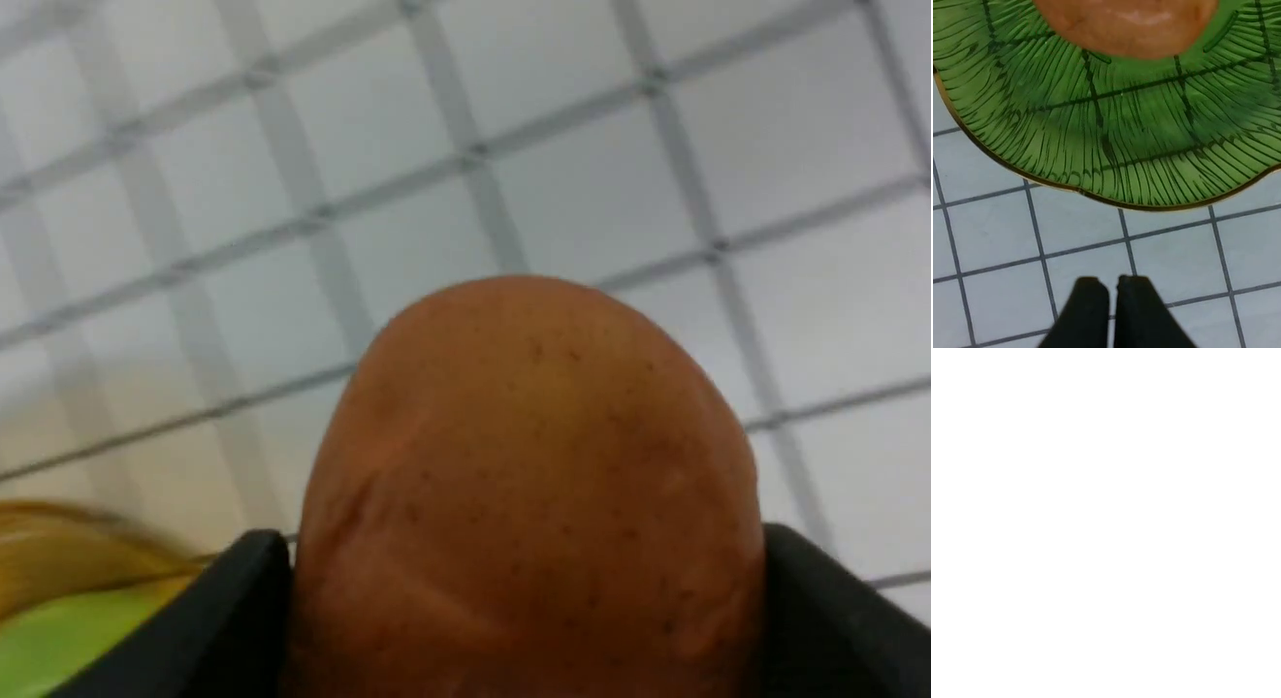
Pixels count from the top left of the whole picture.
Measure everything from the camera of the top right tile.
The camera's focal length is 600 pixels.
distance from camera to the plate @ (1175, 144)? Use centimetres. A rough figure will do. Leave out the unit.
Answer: 32
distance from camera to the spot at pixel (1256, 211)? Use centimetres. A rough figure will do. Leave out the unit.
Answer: 32
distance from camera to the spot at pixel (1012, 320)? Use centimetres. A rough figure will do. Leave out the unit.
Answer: 33
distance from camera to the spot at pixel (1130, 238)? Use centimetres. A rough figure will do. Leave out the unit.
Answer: 33
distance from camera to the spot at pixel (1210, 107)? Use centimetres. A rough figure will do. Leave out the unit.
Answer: 32
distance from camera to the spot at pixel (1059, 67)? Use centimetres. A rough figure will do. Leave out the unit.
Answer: 33
